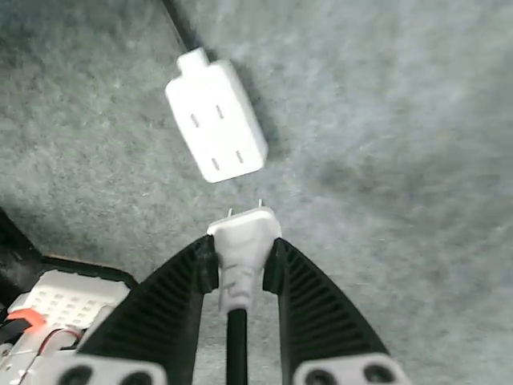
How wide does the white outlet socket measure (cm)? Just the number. 3.4
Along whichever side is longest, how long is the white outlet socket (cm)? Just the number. 5.7
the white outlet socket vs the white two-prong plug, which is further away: white outlet socket
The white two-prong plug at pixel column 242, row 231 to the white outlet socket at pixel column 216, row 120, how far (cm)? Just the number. 5.3
